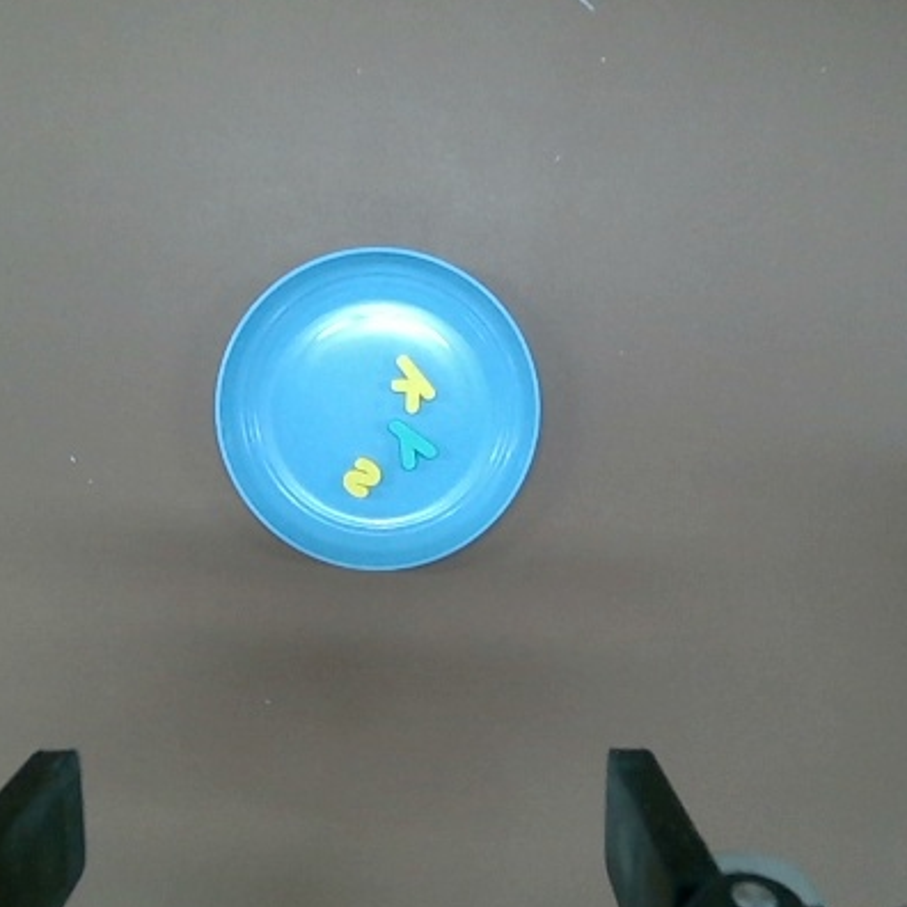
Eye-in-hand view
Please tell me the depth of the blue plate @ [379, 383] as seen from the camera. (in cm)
55.7
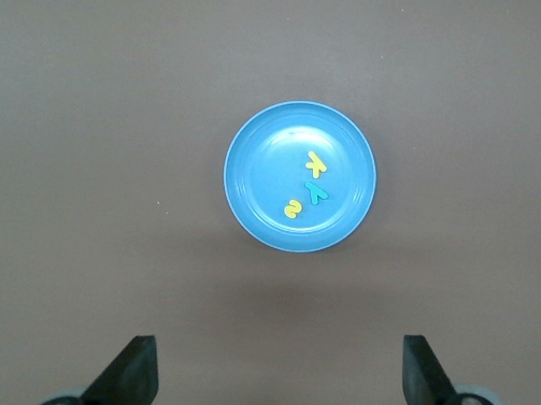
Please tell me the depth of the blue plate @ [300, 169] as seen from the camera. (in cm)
55.7
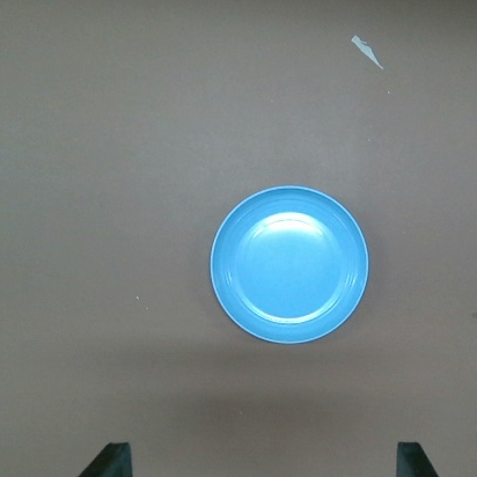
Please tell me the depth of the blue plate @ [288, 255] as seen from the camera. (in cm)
57.8
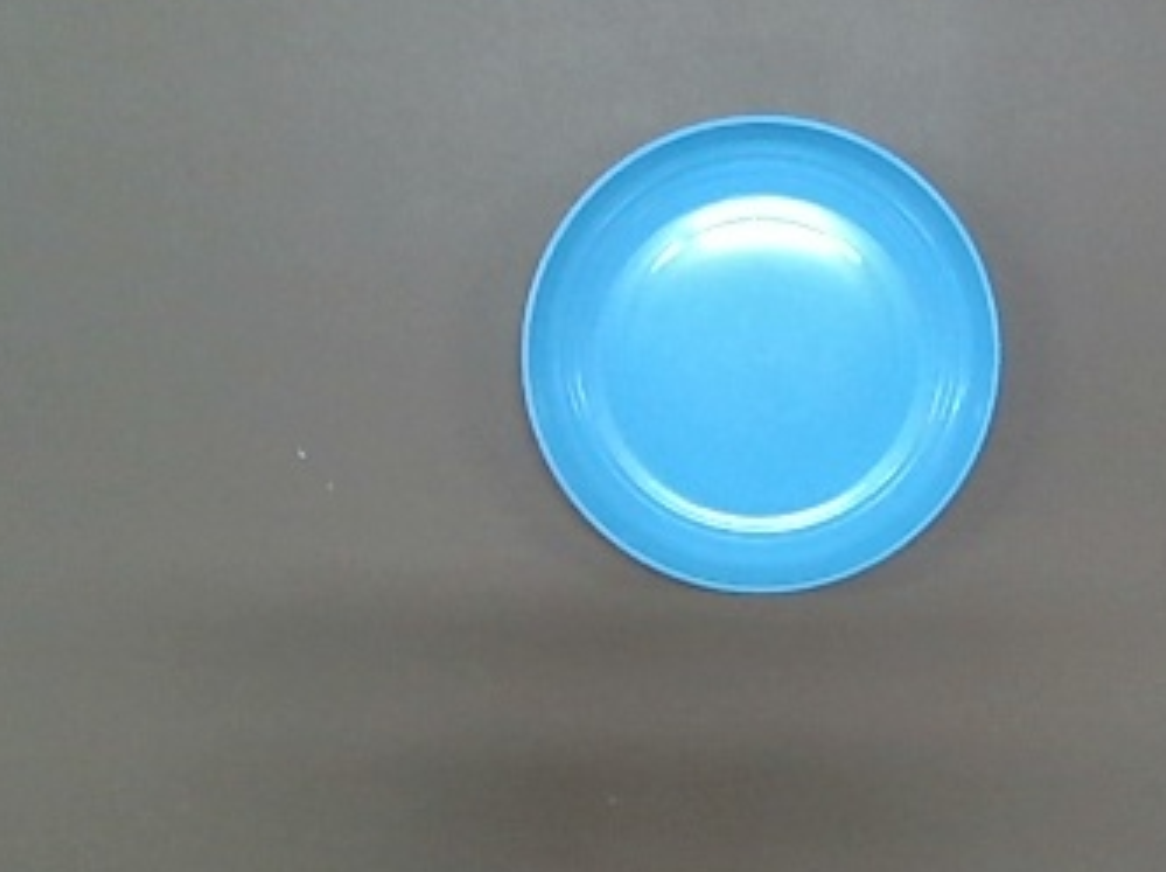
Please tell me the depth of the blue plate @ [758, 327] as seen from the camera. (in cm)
57.7
